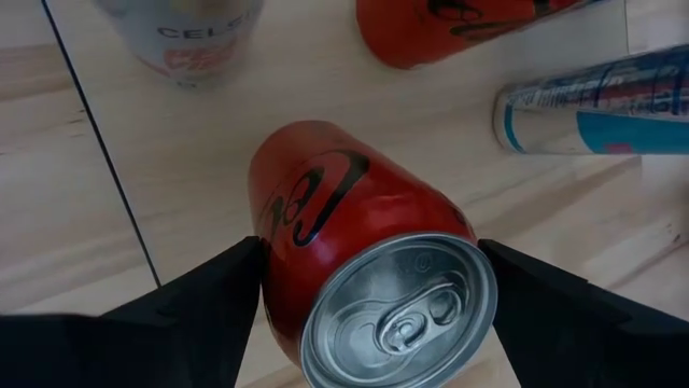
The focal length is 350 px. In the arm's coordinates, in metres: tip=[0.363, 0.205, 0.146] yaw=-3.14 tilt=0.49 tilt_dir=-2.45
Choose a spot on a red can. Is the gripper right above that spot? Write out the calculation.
Red can: pixel (415, 30)
Spot straight below the gripper: (379, 258)
Offset right in the picture ≈ 0.048 m
Offset up in the picture ≈ 0.099 m
Picture right, in the arm's axes = (cos(yaw), sin(yaw)) = (cos(-3.14), sin(-3.14)) = (-1.000, -0.002)
Picture up, in the arm's axes = (-sin(yaw), cos(yaw)) = (0.002, -1.000)
Move = offset right × picture right + offset up × picture up = 0.048 × (-1.000, -0.002) + 0.099 × (0.002, -1.000) = (-0.048, -0.099) m
Target = tip + move = (0.363, 0.205) + (-0.048, -0.099) = (0.315, 0.106) m
Length of the move = √((-0.048)² + (-0.099)²) = 0.110 m
Lined up (within 0.02 m)? 0.110 ≥ 0.02, so no
